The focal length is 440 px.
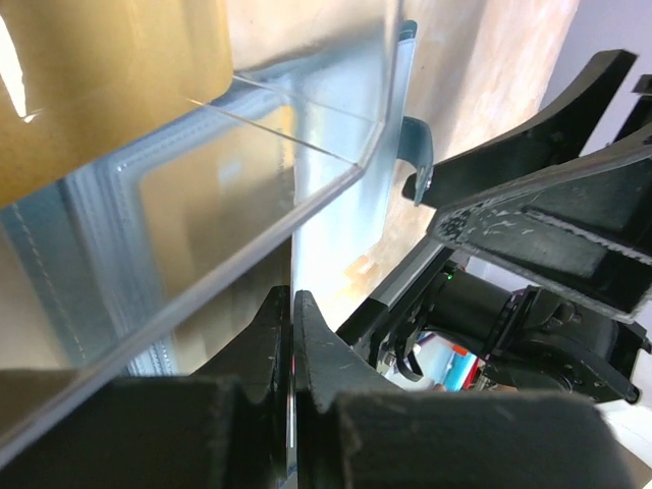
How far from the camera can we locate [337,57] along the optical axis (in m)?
0.15

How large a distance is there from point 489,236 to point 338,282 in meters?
0.08

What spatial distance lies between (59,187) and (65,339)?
41mm

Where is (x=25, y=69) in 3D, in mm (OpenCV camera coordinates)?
(-52, -30, 72)

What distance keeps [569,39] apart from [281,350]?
0.55 m

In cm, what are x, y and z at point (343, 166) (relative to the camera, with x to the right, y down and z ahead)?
(0.7, -3.2, 18.2)

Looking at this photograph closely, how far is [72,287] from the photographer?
0.327 feet

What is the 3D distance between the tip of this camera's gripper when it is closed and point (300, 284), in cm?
4.6

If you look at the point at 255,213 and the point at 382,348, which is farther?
the point at 382,348

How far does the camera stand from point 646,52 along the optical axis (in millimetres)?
475

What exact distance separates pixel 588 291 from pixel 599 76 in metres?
0.11

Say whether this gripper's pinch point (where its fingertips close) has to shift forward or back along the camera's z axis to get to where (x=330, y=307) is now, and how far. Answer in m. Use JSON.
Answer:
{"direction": "forward", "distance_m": 0.094}

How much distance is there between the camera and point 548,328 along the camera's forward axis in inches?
12.97

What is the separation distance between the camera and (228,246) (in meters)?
0.14

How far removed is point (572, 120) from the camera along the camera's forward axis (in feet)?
0.74

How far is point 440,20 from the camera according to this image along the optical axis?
0.20 m

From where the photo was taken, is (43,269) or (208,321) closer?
(43,269)

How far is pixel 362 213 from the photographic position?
20.8 centimetres

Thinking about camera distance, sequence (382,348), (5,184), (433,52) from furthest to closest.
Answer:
(382,348) > (433,52) > (5,184)

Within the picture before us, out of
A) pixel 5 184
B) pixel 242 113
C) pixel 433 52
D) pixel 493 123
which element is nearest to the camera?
pixel 5 184

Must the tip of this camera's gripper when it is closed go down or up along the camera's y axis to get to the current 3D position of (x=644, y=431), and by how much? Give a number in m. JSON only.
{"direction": "down", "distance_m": 0.111}

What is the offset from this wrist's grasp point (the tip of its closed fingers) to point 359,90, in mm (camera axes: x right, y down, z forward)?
(24, -78, 20)

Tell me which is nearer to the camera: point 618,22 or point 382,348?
point 382,348

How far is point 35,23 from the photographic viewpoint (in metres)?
0.07

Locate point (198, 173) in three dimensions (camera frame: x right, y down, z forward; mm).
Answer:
(-35, -19, 118)

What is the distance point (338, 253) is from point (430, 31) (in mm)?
108

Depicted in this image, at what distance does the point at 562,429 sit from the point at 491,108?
13.66 inches
